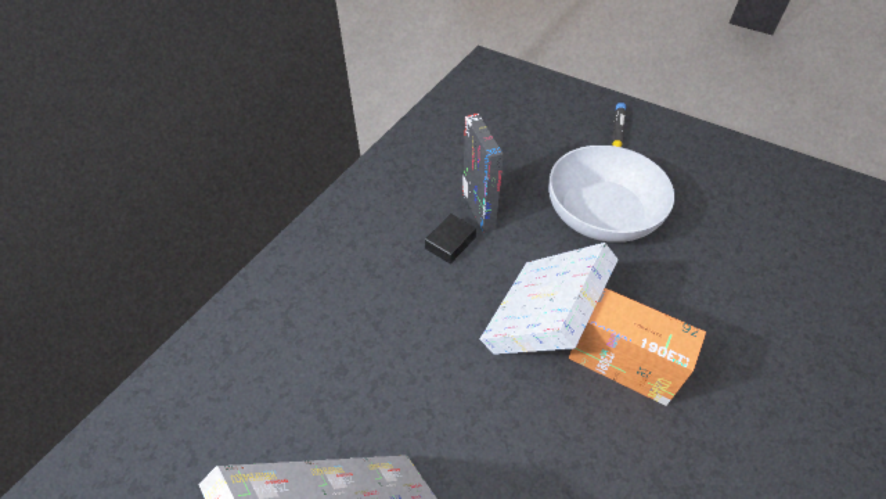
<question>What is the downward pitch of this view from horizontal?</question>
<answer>about 51 degrees</answer>
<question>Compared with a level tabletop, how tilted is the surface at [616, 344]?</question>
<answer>about 89 degrees</answer>
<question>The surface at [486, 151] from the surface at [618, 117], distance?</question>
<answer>about 305 millimeters</answer>
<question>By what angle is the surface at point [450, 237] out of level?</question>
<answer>about 0 degrees</answer>
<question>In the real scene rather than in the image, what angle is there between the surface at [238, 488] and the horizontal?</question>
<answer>about 59 degrees</answer>
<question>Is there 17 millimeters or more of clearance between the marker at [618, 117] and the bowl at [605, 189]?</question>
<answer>yes</answer>
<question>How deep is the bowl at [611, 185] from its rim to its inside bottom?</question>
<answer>about 39 millimeters</answer>
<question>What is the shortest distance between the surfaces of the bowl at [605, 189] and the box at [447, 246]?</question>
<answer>about 96 millimeters</answer>
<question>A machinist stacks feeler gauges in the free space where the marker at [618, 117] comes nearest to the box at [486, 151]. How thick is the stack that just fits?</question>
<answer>about 197 millimeters</answer>
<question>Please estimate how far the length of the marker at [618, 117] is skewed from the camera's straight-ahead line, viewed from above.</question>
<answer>about 15 degrees</answer>
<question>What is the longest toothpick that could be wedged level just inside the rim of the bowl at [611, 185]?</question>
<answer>about 142 millimeters</answer>
